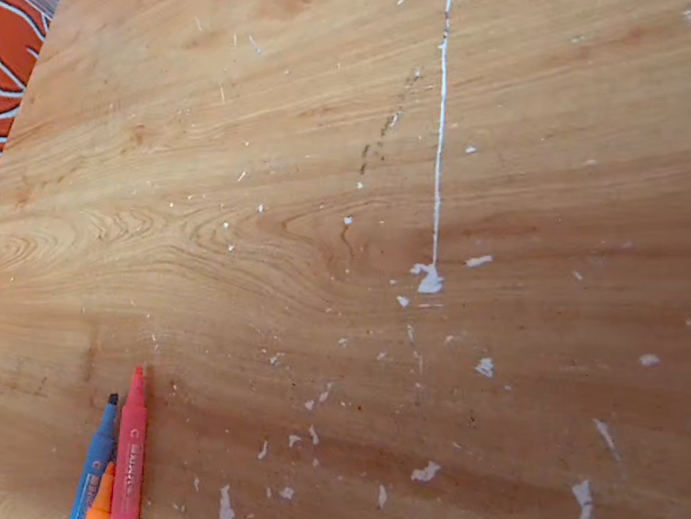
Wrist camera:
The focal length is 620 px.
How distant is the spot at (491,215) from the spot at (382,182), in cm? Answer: 5.9 centimetres
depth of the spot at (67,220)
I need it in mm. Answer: 503 millimetres
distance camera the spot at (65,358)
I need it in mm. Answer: 426 millimetres
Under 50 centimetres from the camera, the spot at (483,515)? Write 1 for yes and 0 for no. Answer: 1
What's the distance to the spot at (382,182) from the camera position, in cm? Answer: 33.0 centimetres
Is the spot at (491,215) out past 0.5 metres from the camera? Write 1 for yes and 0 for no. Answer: 0
